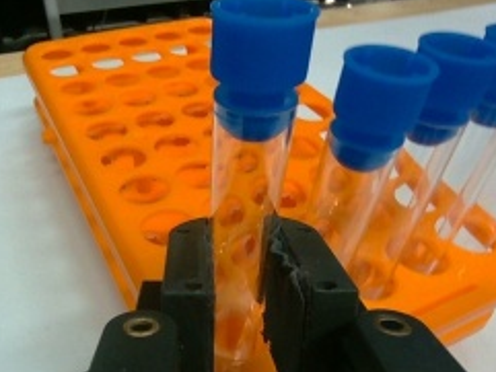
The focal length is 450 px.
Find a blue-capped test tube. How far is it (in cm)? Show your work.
Location: (390, 75)
Edges: (318, 229), (398, 48)
Size in the image = √((398 − 318)² + (229 − 48)²) = 198 px
True size ≈ 3.6 cm
Distance = focal length × true size / size in the image = 450 × 3.6 / 198 = 8.2 cm
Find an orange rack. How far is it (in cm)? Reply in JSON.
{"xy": [122, 83], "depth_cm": 23.4}
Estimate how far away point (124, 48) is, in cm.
25.9
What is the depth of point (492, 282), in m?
0.14
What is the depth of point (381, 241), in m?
0.12
